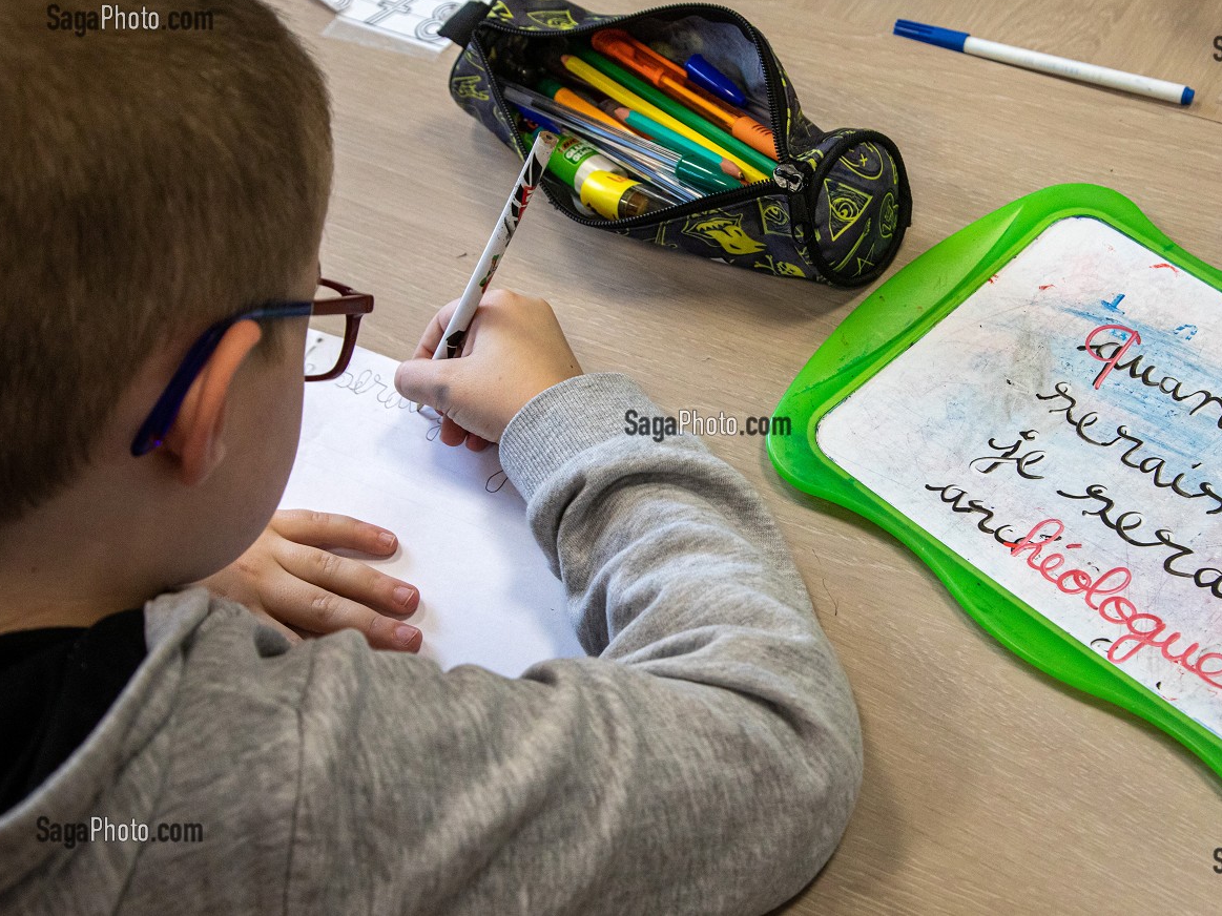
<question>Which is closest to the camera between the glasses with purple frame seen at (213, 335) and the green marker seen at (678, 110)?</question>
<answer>the glasses with purple frame</answer>
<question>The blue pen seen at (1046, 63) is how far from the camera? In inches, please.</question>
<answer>33.8 in</answer>
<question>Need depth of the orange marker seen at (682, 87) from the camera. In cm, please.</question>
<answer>82.8 cm</answer>
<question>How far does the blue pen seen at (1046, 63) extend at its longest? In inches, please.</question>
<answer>5.5 in</answer>
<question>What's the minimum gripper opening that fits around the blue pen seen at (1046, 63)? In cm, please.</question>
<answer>0.8 cm</answer>
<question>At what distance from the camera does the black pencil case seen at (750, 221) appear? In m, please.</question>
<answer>0.783 m</answer>
